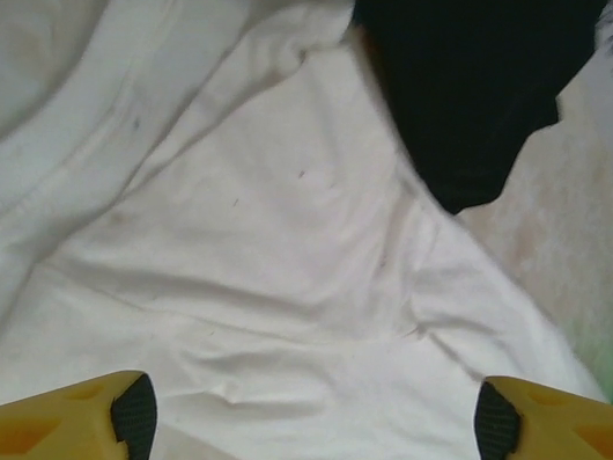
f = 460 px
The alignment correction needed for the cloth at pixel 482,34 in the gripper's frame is 0.11m to the right and 0.06m up.
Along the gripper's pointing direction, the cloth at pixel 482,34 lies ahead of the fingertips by 0.27m.
